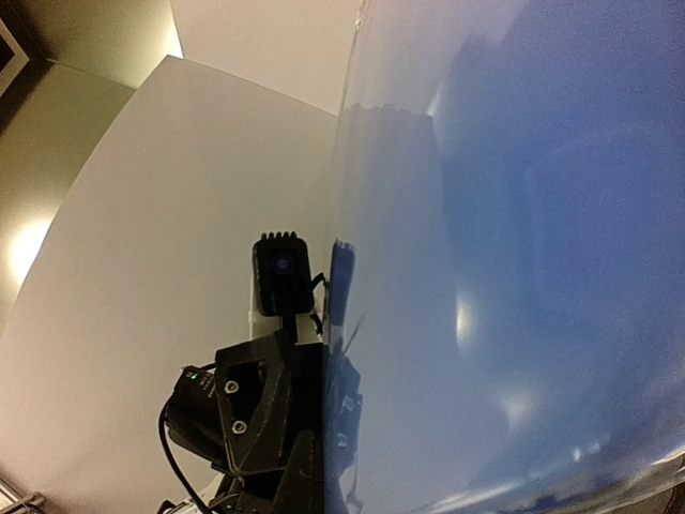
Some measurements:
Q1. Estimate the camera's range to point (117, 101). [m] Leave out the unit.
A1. 1.074

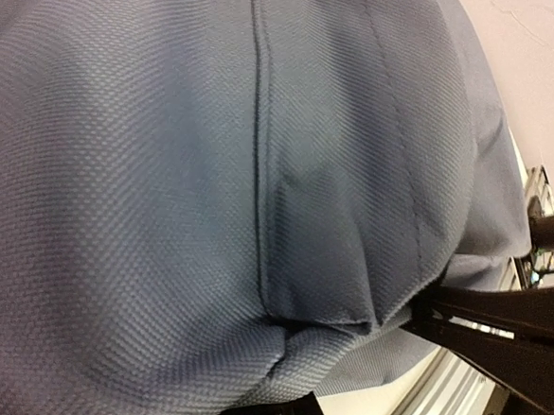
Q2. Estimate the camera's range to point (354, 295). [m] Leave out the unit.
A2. 0.079

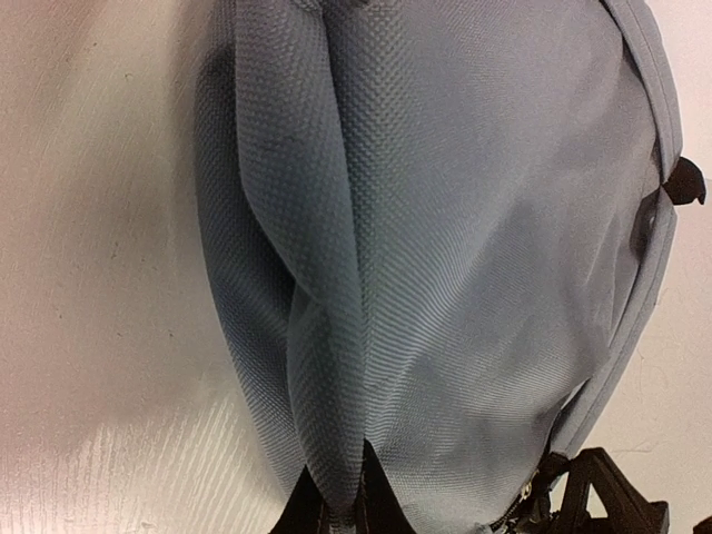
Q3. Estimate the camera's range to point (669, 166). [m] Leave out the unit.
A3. 0.244

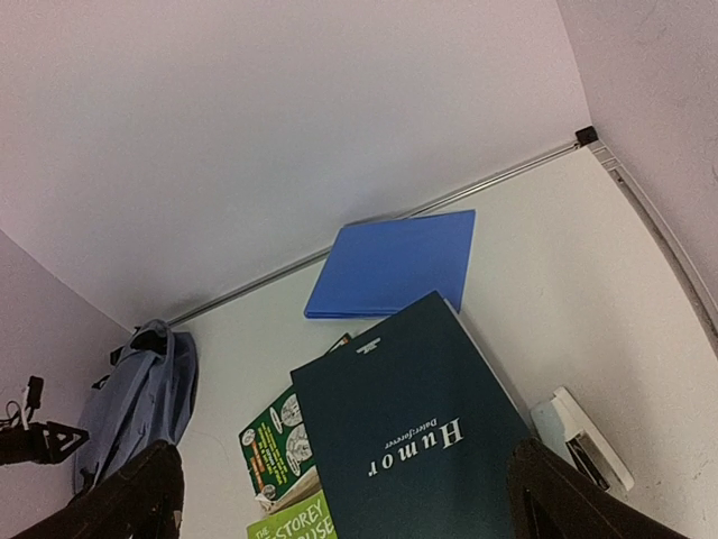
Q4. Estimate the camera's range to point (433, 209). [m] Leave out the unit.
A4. 0.568

